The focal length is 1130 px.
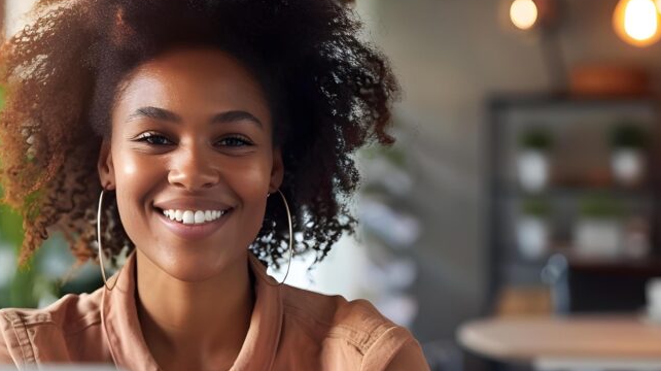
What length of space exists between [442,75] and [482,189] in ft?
2.29

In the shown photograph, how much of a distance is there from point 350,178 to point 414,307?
5.39 meters

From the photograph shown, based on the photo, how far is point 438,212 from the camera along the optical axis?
21.8ft

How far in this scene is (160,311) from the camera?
1.19m

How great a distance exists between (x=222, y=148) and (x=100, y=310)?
0.22 m

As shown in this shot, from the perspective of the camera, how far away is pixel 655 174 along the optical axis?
255 inches

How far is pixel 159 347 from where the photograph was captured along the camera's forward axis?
1185 millimetres

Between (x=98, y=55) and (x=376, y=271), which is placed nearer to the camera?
(x=98, y=55)

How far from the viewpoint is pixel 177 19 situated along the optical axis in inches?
45.0

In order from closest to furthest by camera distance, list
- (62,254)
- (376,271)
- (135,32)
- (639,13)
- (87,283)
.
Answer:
(135,32) < (87,283) < (62,254) < (639,13) < (376,271)

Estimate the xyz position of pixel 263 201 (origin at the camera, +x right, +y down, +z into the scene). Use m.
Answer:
(-0.07, 0.02, 1.17)

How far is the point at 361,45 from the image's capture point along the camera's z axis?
49.4 inches

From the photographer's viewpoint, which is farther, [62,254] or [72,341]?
[62,254]

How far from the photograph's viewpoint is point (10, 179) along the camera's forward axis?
1.23 metres

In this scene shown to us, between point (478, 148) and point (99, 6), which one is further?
point (478, 148)

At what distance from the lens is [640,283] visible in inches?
161

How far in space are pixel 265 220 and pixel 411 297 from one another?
212 inches

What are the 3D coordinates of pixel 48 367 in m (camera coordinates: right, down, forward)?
(-0.28, 0.18, 1.11)

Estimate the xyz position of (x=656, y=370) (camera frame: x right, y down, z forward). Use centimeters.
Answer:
(84, 48, 295)

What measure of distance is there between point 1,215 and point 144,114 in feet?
4.36

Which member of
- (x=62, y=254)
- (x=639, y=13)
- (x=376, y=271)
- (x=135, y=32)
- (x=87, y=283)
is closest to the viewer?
(x=135, y=32)

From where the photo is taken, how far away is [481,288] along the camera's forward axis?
21.7ft

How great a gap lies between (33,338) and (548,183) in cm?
542
